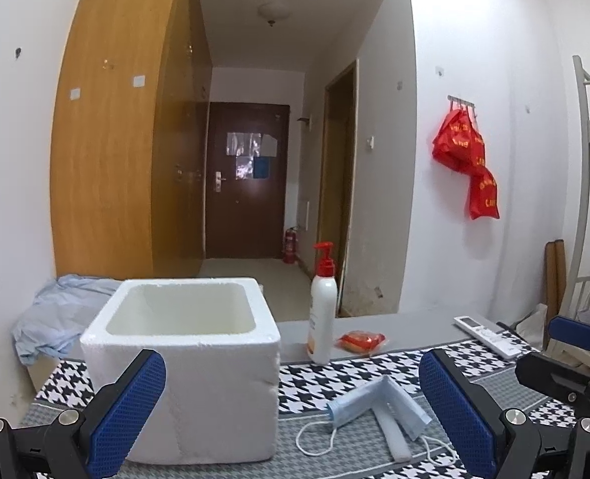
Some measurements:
Is the distance from the camera to the remote located at (x=489, y=337) greater than the distance to the white foam strip located at (x=394, y=433)? True or false?

True.

From where the camera stands, is the folded blue face mask located at (x=377, y=406) or the bench located at (x=414, y=331) closer?

The folded blue face mask.

quick check: the spot at pixel (x=402, y=212) or the pump bottle located at (x=322, y=314) closer to cam?

The pump bottle located at (x=322, y=314).

How far is the spot at pixel (x=190, y=69) beyond the red packet located at (x=362, y=341) as seen from the camera (mm)?

1475mm.

